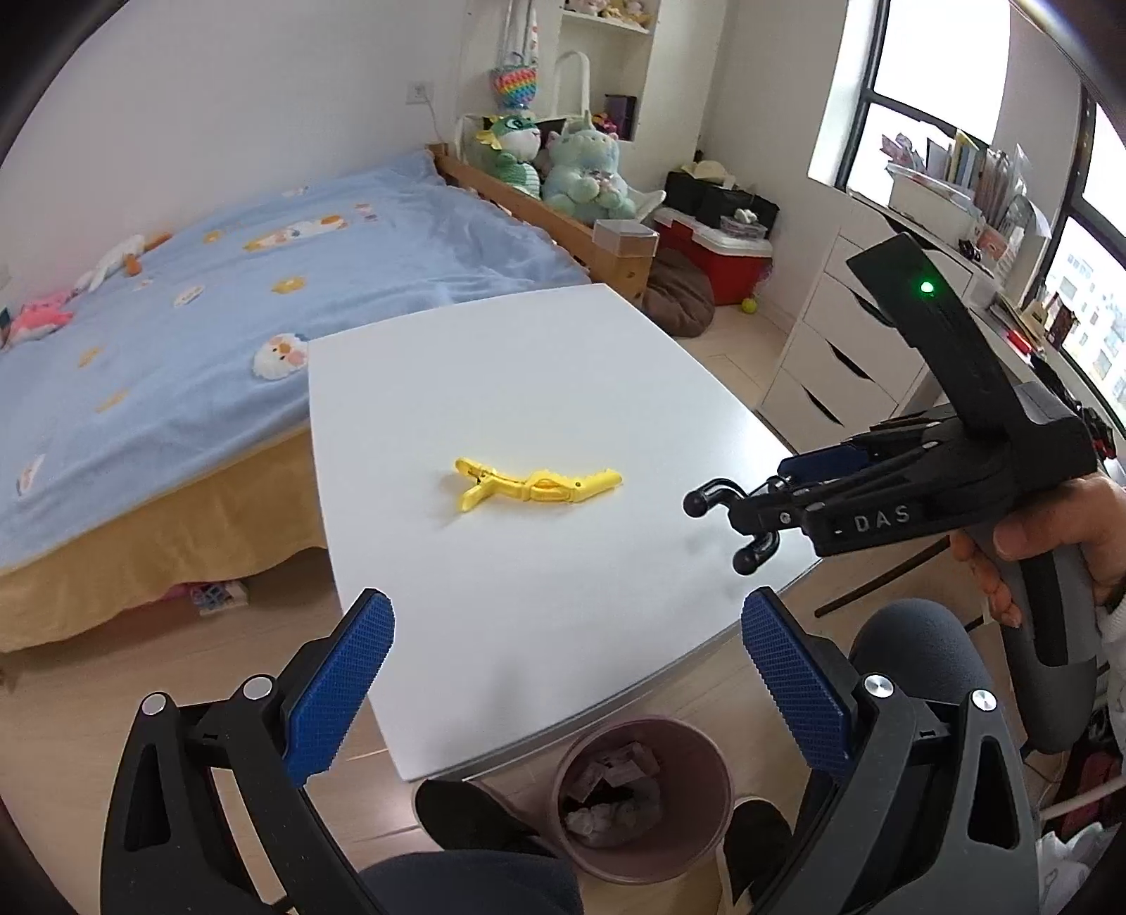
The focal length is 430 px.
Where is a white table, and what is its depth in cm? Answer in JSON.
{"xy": [564, 367], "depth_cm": 36.3}
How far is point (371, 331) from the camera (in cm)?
37.6
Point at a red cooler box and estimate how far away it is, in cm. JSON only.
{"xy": [718, 257], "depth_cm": 135.4}
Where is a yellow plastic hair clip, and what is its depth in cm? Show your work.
Position in the image: (539, 484)
Endpoints: (472, 484), (619, 474)
Size in the image = √((619 − 472)² + (484 − 474)²) = 147 px
Real size ≈ 9.3 cm
Distance from the camera = focal length × real size / size in the image = 430 × 9.3 / 147 = 27.2 cm
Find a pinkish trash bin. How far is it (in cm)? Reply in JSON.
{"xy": [641, 796], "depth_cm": 49.8}
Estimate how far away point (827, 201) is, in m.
1.132
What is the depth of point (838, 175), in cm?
116.7
